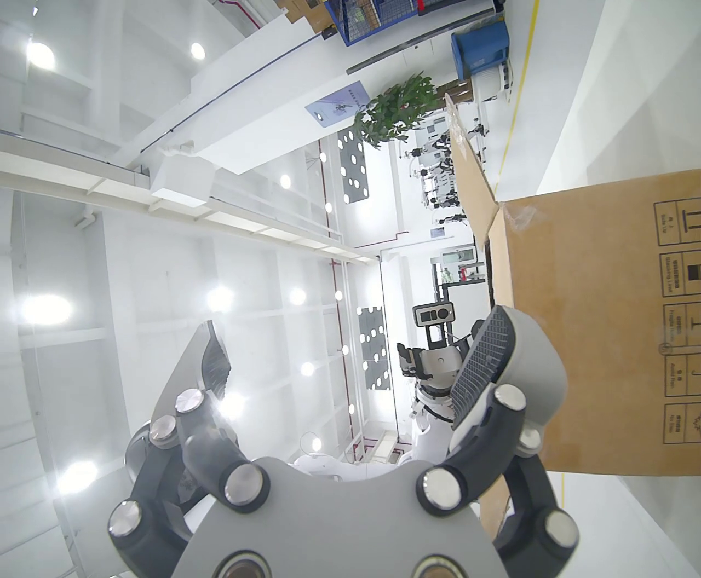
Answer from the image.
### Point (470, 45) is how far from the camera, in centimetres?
That's 277.1 centimetres.

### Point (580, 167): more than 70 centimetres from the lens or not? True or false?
False.

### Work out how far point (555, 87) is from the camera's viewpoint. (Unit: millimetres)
Estimated at 1760 millimetres.

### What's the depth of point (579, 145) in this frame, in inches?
15.9 inches or so.

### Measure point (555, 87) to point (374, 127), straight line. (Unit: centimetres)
About 197.6 centimetres.

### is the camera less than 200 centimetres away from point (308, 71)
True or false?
False.

